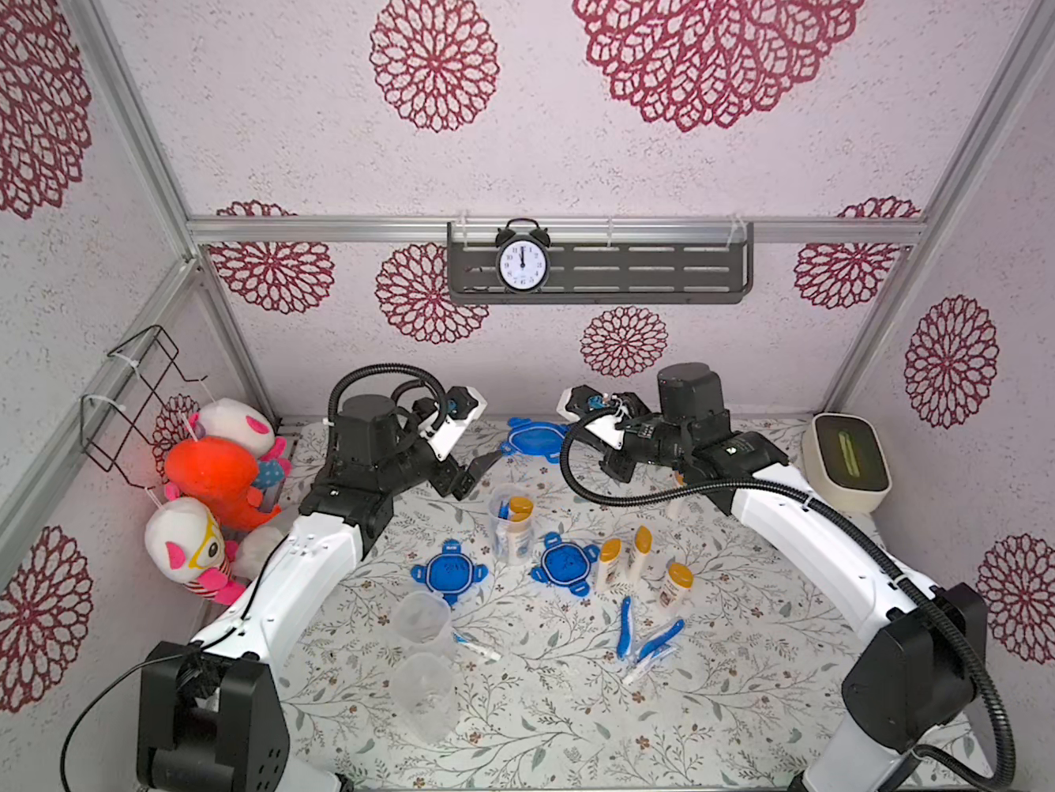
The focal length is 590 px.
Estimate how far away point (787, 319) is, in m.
1.117
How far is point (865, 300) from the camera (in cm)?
108.3
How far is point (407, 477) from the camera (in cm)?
70.0
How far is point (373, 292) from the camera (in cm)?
105.8
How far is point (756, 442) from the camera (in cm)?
60.9
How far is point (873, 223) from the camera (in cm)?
96.3
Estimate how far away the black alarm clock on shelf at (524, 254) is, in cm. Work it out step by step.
Opposite edges: (524, 216), (524, 292)
Actual span ≈ 12.2 cm
Span in the image = 292 - 216 = 76 px
Distance = focal length × actual span / span in the image = 590 × 12.2 / 76 = 94.7 cm
